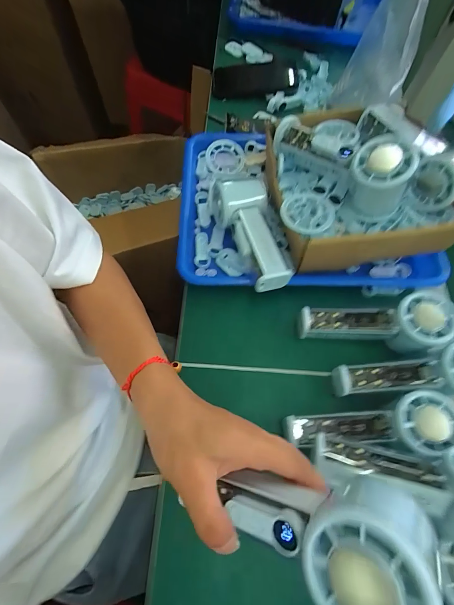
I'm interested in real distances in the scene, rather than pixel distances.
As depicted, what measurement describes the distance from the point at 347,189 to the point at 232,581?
420 millimetres

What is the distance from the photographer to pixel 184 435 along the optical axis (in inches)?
7.42

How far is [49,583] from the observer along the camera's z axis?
1.022ft

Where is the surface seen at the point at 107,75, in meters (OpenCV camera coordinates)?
(-0.456, -0.868, 1.118)

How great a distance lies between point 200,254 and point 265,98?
0.329 metres

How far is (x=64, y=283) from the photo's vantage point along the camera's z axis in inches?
10.47

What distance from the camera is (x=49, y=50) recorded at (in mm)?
1114

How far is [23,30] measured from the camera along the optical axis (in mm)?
1044

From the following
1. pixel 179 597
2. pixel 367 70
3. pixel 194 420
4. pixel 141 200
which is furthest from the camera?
pixel 141 200

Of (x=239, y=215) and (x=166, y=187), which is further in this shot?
(x=166, y=187)

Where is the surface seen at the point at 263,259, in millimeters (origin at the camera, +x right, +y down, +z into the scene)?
(41, -48, 327)

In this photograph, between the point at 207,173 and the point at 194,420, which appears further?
the point at 207,173

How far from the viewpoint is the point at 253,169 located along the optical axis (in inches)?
17.33

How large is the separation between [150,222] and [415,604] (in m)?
0.694

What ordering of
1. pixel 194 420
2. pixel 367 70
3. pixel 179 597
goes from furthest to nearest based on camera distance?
pixel 367 70 → pixel 179 597 → pixel 194 420

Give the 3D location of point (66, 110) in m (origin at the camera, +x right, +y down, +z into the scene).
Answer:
(-0.727, -0.873, 1.326)

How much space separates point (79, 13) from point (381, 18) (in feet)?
3.460

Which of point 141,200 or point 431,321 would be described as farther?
point 141,200

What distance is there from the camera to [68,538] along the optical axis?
0.307m

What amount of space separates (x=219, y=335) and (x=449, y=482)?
264 mm

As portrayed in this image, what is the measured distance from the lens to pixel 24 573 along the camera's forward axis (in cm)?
28.1

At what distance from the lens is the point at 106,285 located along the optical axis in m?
0.278

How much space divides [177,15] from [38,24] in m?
0.706
